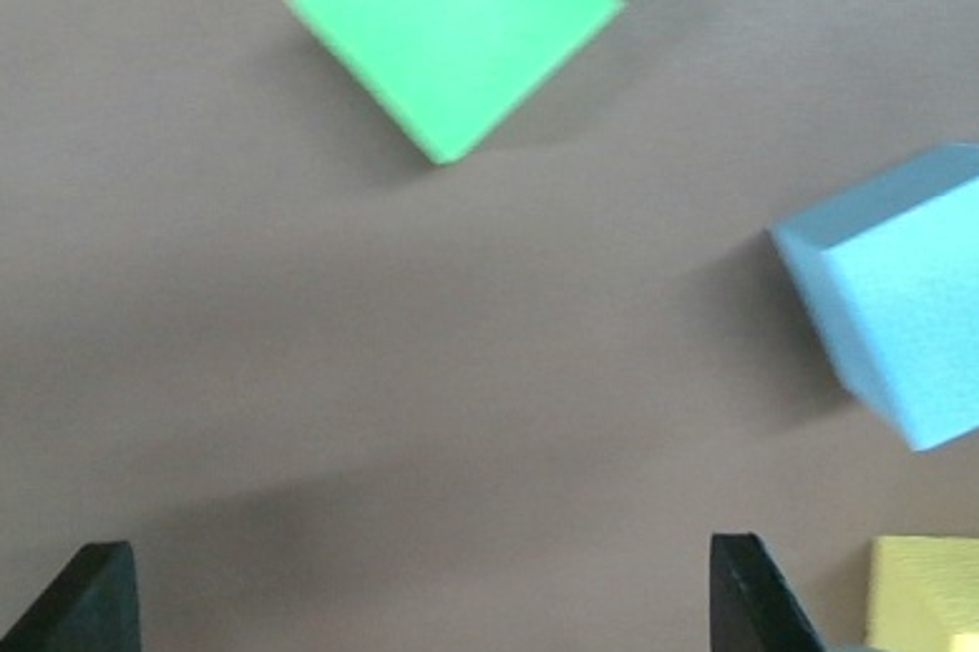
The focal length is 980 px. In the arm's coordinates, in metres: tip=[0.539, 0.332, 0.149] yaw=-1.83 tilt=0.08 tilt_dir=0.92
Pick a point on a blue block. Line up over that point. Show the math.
Blue block: at (950, 283)
Where the gripper would land: (485, 343)
Offset right in the picture ≈ 0.125 m
Offset up in the picture ≈ 0.029 m
Picture right, in the arm's axes = (cos(yaw), sin(yaw)) = (cos(-1.83), sin(-1.83)) = (-0.256, -0.967)
Picture up, in the arm's axes = (-sin(yaw), cos(yaw)) = (0.967, -0.256)
Move = offset right * picture right + offset up * picture up = 0.125 * (-0.256, -0.967) + 0.029 * (0.967, -0.256) = (-0.004, -0.128) m
Goal = tip + move = (0.539, 0.332) + (-0.004, -0.128) = (0.535, 0.204) m
Length of the move = sqrt((-0.004)^2 + (-0.128)^2) = 0.128 m
Lined up to begin with (within 0.02 m)? 0.128 >= 0.02, so no
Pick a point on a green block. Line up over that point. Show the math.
Green block: at (451, 6)
Where the gripper would land: (485, 343)
Offset right in the picture ≈ -0.003 m
Offset up in the picture ≈ 0.101 m
Picture right, in the arm's axes = (cos(yaw), sin(yaw)) = (cos(-1.83), sin(-1.83)) = (-0.256, -0.967)
Picture up, in the arm's axes = (-sin(yaw), cos(yaw)) = (0.967, -0.256)
Move = offset right * picture right + offset up * picture up = -0.003 * (-0.256, -0.967) + 0.101 * (0.967, -0.256) = (0.098, -0.023) m
Goal = tip + move = (0.539, 0.332) + (0.098, -0.023) = (0.637, 0.309) m
Length of the move = sqrt(0.098^2 + (-0.023)^2) = 0.101 m
Lined up to begin with (within 0.02 m)? 0.101 >= 0.02, so no
